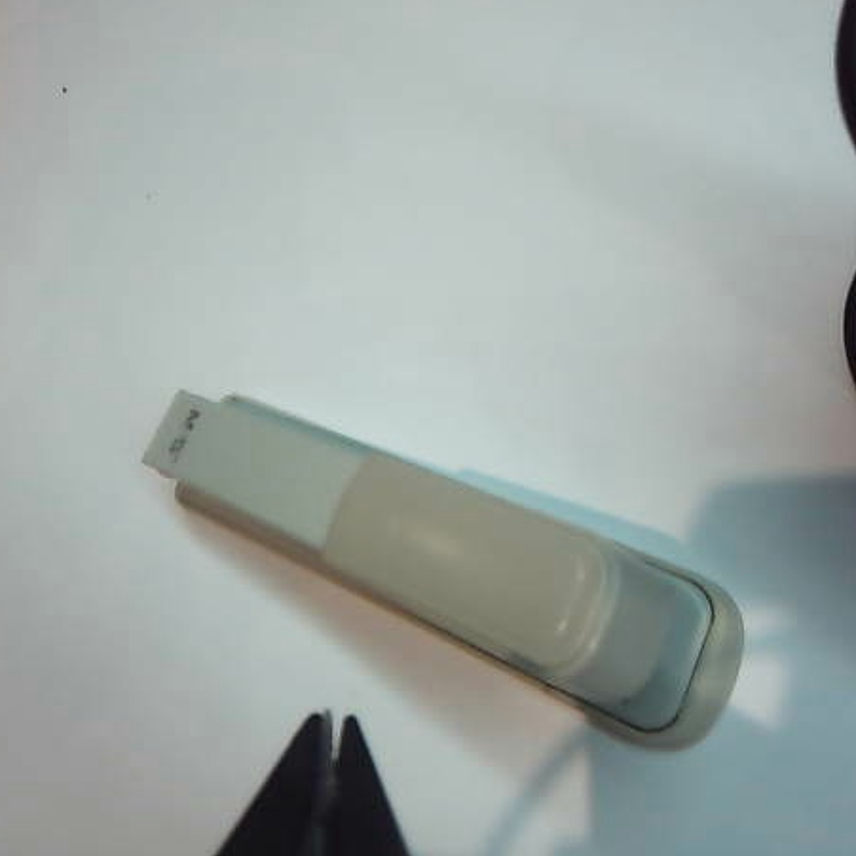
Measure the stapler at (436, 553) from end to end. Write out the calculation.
Real size ≈ 16.2 cm
Endpoints: (161, 425), (731, 691)
Size in pixels = sqrt((731 - 161)^2 + (691 - 425)^2) = 629 px
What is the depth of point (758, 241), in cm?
22.5
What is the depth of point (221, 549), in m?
0.260
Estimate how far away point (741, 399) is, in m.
0.212
